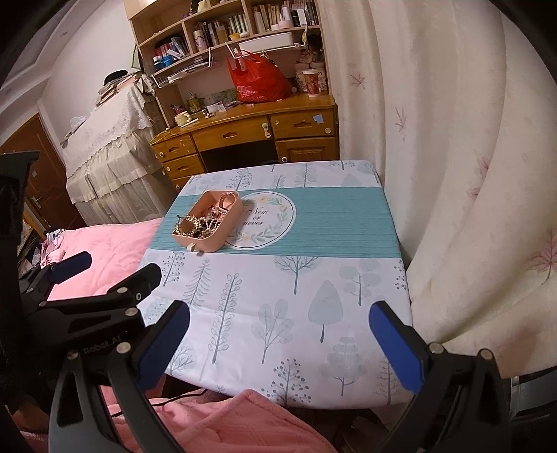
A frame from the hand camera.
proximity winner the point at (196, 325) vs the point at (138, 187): The point at (196, 325).
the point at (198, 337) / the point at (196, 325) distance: 2.6 cm.
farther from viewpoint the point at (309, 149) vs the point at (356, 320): The point at (309, 149).
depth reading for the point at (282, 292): 39.3 cm.
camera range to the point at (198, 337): 36.0 cm.
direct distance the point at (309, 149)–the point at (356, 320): 100.5 cm.
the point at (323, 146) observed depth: 107.5 cm.
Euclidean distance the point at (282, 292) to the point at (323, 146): 94.7 cm.
